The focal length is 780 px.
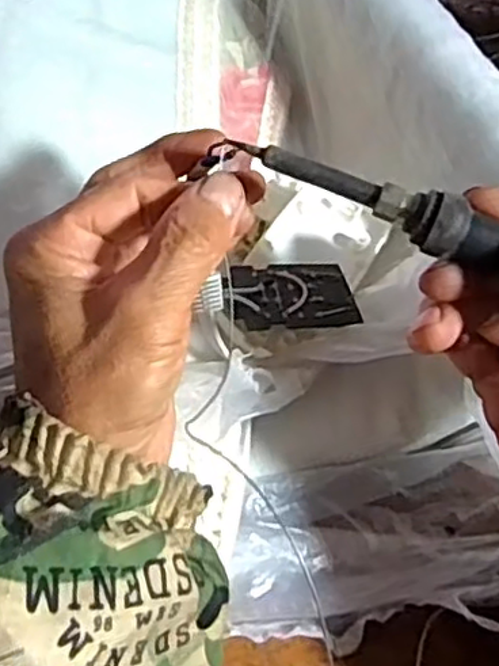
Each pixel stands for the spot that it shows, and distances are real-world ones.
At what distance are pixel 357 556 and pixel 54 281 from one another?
0.647 ft

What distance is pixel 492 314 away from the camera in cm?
29.9

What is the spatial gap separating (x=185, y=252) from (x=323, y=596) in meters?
0.185

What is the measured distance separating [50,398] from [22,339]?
2.6 cm

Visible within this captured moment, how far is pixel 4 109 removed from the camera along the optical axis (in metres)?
0.377

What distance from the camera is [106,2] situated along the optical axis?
44.4 cm

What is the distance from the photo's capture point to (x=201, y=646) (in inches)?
10.73

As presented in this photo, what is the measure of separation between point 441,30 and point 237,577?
0.287m

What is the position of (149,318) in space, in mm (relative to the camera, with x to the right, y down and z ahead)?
(-32, -6, 249)

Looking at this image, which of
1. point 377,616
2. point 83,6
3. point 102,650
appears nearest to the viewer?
point 102,650

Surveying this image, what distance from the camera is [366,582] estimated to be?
370mm

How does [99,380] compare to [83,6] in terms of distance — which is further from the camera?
[83,6]

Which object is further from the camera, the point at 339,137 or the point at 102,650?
the point at 339,137

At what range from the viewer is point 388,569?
1.224 ft

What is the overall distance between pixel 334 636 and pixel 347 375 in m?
0.113

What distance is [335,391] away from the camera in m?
0.392

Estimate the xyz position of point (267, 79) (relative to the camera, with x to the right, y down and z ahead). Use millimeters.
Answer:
(12, -162, 481)

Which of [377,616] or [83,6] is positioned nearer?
[377,616]

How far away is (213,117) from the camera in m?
0.455

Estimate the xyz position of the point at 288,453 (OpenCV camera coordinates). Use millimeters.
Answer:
(17, 54, 385)

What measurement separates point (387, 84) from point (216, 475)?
0.716ft

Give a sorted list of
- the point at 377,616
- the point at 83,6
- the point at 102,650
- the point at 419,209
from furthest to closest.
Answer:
1. the point at 83,6
2. the point at 377,616
3. the point at 419,209
4. the point at 102,650

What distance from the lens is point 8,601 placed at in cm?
23.0
